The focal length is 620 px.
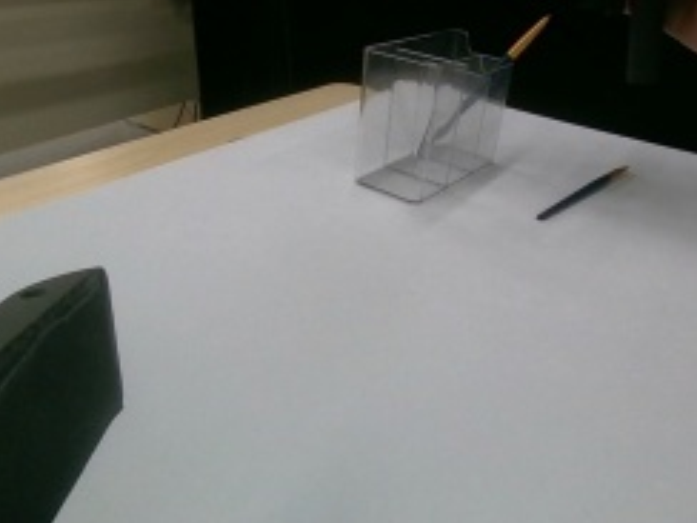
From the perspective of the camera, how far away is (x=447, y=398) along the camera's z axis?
0.28 m

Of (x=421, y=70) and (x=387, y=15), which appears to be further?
(x=387, y=15)

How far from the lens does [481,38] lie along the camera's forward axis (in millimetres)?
1115

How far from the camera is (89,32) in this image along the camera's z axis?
1616 mm

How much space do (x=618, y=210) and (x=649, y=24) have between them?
0.436 feet

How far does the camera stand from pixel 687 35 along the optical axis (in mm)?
425

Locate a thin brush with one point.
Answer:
[527, 38]

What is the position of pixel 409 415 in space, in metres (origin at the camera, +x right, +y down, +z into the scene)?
(0.027, 0.066, 0.268)

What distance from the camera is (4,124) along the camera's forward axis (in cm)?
151.3

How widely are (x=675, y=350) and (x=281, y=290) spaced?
21.0 centimetres

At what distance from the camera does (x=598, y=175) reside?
0.52 m

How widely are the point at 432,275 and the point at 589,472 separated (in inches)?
5.88

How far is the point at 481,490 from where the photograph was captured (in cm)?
23.6

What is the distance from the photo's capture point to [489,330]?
325 mm

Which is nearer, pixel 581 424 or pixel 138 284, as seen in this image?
pixel 581 424

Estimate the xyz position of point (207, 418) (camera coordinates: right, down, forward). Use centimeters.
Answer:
(-5.8, 6.5, 25.7)

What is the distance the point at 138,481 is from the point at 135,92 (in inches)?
69.83

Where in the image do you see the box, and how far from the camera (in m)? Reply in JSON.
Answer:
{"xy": [432, 115], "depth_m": 0.415}

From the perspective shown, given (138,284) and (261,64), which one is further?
(261,64)
